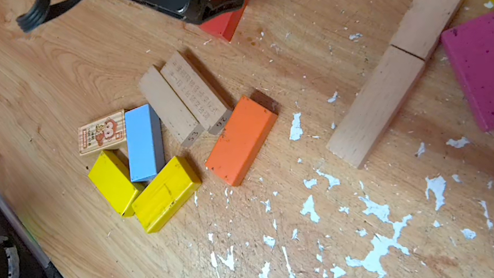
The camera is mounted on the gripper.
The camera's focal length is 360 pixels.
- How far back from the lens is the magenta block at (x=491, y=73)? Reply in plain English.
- It's roughly 0.207 metres from the lens.
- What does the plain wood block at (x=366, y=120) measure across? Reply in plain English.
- Around 0.026 metres across.
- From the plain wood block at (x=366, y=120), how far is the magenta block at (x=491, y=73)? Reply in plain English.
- ~0.072 metres
